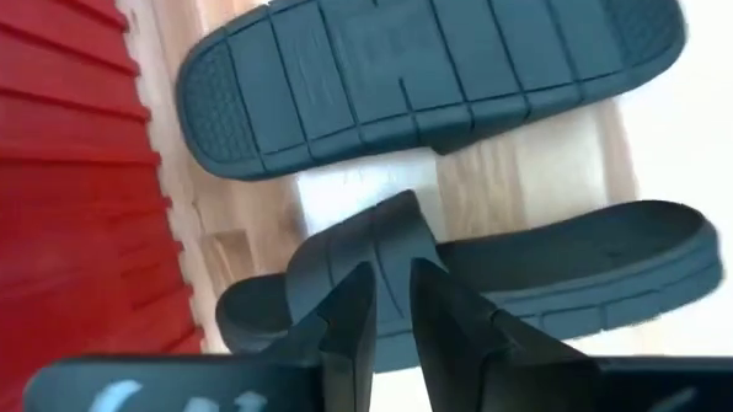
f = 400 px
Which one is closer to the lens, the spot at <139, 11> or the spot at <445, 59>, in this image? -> the spot at <445, 59>
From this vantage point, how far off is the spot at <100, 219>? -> ~8 in
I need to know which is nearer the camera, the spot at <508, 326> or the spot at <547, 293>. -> the spot at <508, 326>
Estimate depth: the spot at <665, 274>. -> ~6 in
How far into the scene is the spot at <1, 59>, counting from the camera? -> ~7 in
